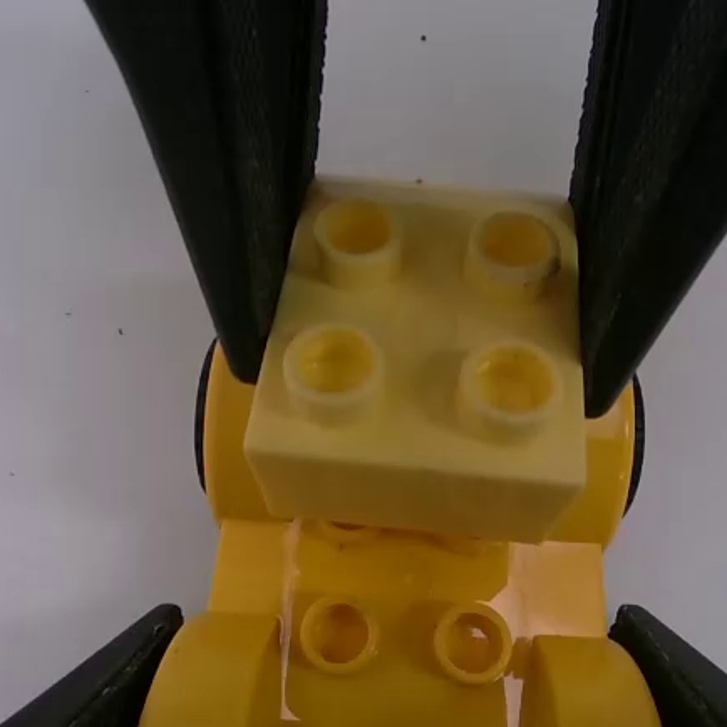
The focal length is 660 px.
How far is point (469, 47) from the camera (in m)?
0.152
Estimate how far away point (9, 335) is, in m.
0.119
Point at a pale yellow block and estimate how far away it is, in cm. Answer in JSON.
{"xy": [401, 444], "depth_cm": 6.6}
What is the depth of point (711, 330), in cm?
12.2
